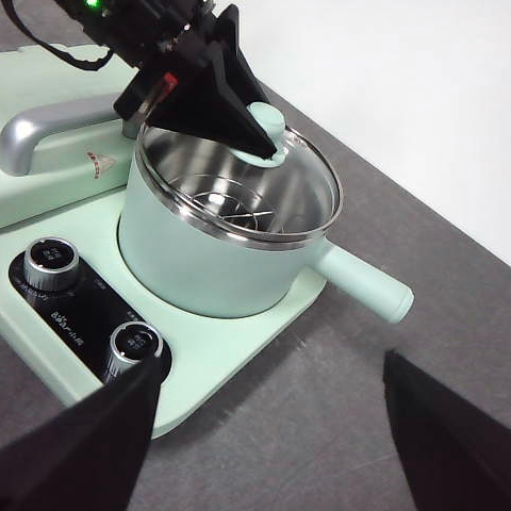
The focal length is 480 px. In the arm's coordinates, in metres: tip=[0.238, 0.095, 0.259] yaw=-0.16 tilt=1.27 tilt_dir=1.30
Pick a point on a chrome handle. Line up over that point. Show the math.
Chrome handle: at (30, 127)
Spot straight below the gripper: below the picture
Error right in the picture ≈ -0.139 m
Error up in the picture ≈ 0.228 m
Picture right, in the arm's axes = (cos(yaw), sin(yaw)) = (cos(-0.16), sin(-0.16)) = (0.987, -0.159)
Picture up, in the arm's axes = (-sin(yaw), cos(yaw)) = (0.159, 0.987)
Move = error right × picture right + error up × picture up = -0.139 × (0.987, -0.159) + 0.228 × (0.159, 0.987) = (-0.101, 0.247) m
Target = tip + move = (0.238, 0.095) + (-0.101, 0.247) = (0.137, 0.342) m
Length of the move = √((-0.101)² + 0.247²) = 0.267 m
Lined up to begin with (within 0.02 m)? 0.267 ≥ 0.02, so no
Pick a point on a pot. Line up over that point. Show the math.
Pot: at (221, 229)
Spot straight below the gripper: below the picture
Error right in the picture ≈ -0.003 m
Error up in the picture ≈ 0.166 m
Picture right, in the arm's axes = (cos(yaw), sin(yaw)) = (cos(-0.16), sin(-0.16)) = (0.987, -0.159)
Picture up, in the arm's axes = (-sin(yaw), cos(yaw)) = (0.159, 0.987)
Move = error right × picture right + error up × picture up = -0.003 × (0.987, -0.159) + 0.166 × (0.159, 0.987) = (0.023, 0.164) m
Target = tip + move = (0.238, 0.095) + (0.023, 0.164) = (0.261, 0.259) m
Length of the move = √(0.023² + 0.164²) = 0.166 m
Lined up to begin with (within 0.02 m)? 0.166 ≥ 0.02, so no
